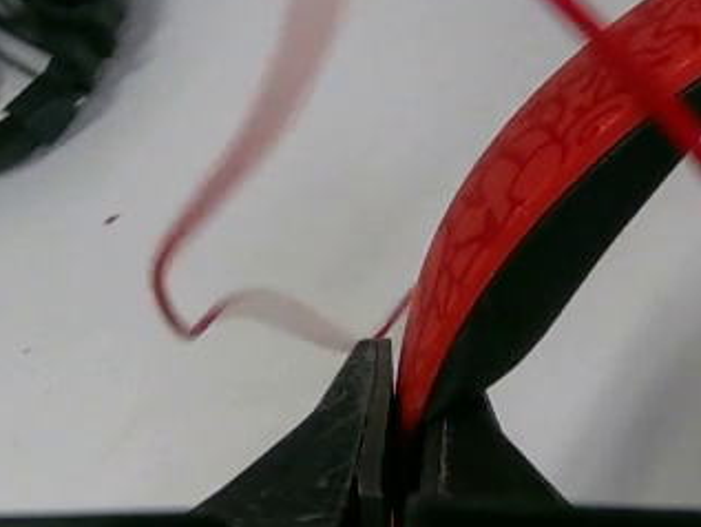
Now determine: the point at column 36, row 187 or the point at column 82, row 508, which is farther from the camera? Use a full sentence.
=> Between the point at column 36, row 187 and the point at column 82, row 508, the more distant from the lens is the point at column 36, row 187.
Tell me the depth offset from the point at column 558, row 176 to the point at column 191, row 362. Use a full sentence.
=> Relative to the camera, the point at column 191, row 362 is deeper than the point at column 558, row 176 by 11.4 in.
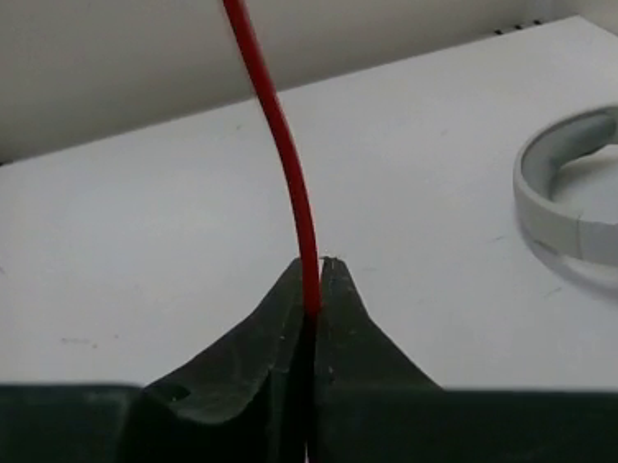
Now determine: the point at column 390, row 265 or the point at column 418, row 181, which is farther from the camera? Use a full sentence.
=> Between the point at column 390, row 265 and the point at column 418, row 181, the more distant from the lens is the point at column 418, row 181.
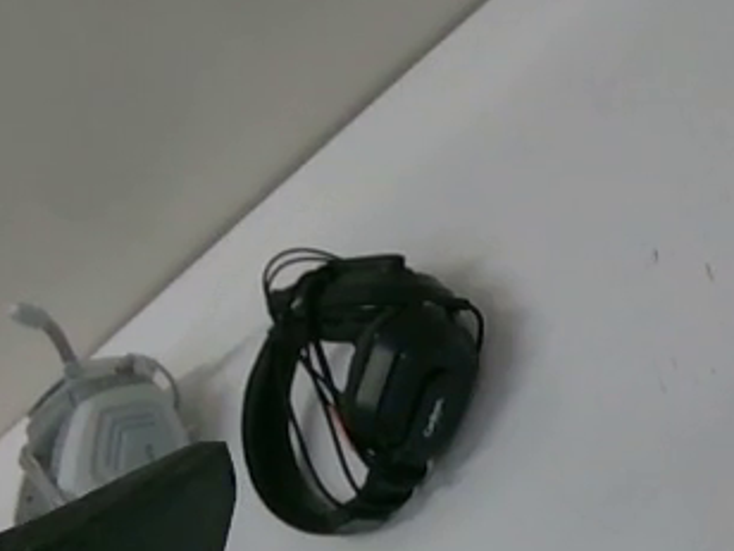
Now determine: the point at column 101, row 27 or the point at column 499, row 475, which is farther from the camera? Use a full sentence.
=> Between the point at column 101, row 27 and the point at column 499, row 475, the more distant from the lens is the point at column 101, row 27.
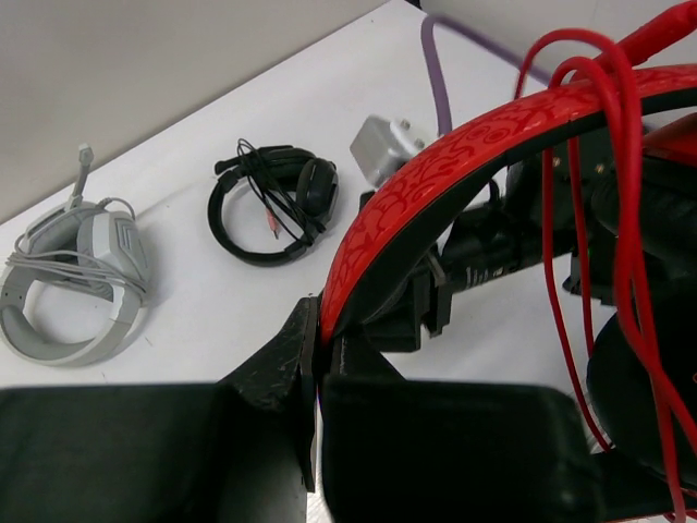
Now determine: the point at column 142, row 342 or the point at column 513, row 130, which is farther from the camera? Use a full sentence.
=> Between the point at column 142, row 342 and the point at column 513, row 130, the more distant from the lens is the point at column 142, row 342.
